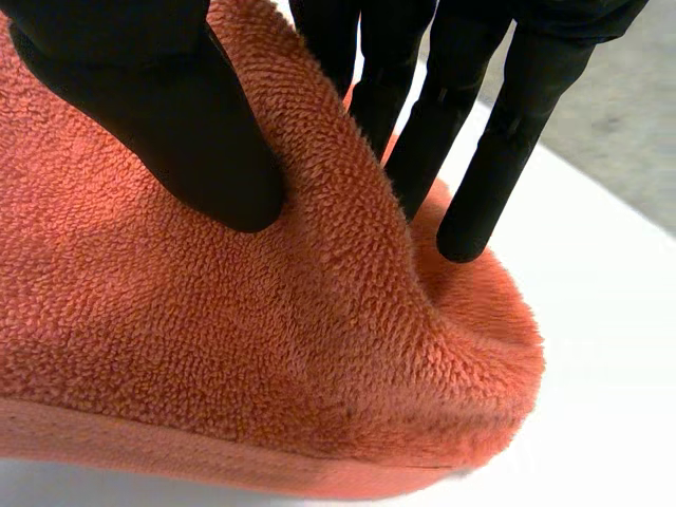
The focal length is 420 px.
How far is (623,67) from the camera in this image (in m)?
0.555

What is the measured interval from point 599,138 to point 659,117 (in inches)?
2.76

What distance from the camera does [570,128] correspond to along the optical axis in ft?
2.004

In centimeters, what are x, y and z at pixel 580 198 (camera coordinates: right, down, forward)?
(28.7, -6.1, 48.2)

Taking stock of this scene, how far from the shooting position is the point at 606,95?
0.575 m

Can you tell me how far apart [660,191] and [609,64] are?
188mm

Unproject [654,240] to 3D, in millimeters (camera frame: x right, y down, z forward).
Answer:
(386, -12, 496)

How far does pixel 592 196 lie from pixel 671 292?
18.6cm

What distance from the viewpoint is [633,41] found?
1.779ft

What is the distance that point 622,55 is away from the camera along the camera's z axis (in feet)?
1.814

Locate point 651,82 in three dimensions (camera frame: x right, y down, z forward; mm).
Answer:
(418, -221, 544)

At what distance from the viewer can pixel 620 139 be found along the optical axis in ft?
1.901

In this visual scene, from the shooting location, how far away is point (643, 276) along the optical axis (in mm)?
367

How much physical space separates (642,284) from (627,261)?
33 mm

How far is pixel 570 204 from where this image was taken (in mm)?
439

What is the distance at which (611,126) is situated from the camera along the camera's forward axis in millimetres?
581

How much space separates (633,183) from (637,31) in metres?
0.198
